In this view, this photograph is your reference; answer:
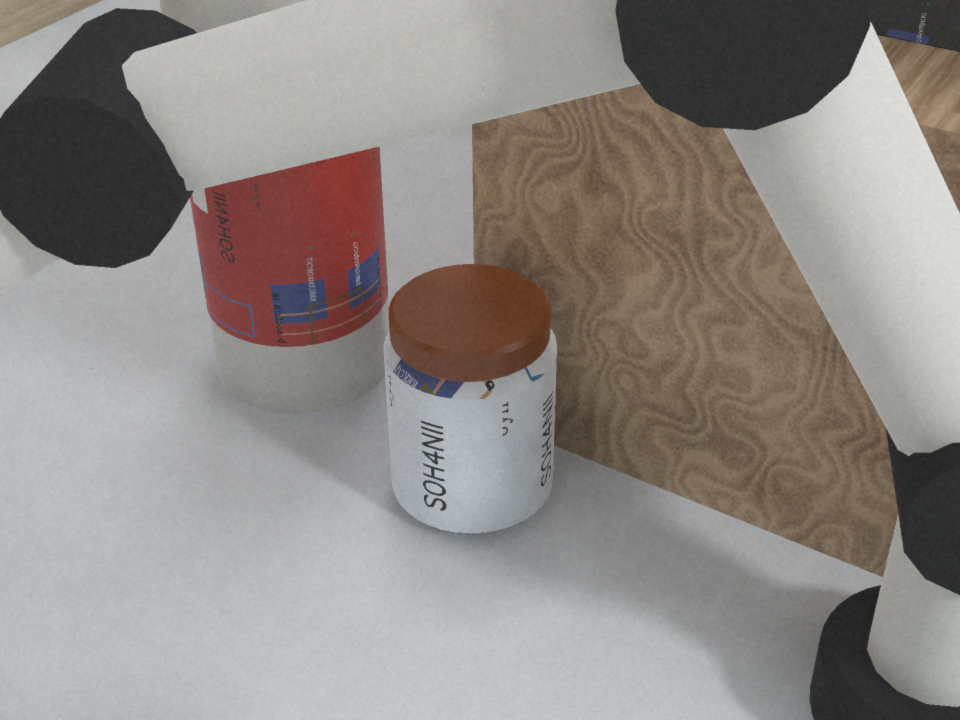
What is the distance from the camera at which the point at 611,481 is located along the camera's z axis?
622mm

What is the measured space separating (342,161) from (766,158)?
266 mm

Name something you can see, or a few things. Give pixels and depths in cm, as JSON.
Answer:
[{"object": "jar", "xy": [471, 397], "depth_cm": 54.4}]

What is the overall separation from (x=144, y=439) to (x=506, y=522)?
18.2 cm

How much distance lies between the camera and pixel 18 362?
697 mm

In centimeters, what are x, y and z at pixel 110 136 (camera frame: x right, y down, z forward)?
(-10.9, -6.6, 40.9)

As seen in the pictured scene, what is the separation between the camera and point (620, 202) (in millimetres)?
548

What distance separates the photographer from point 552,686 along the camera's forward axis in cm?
53.0

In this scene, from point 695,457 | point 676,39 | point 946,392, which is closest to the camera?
point 676,39

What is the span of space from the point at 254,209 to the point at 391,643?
7.61 inches

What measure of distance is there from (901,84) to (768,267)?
0.271 feet

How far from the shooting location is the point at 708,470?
597 millimetres

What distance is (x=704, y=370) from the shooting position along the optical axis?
0.569 metres

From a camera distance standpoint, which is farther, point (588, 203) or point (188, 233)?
point (188, 233)

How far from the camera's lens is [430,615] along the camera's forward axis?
55.9cm

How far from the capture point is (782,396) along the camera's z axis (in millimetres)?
553

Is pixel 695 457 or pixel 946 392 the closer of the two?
pixel 946 392

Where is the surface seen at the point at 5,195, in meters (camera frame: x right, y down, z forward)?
(-0.147, -0.051, 0.427)
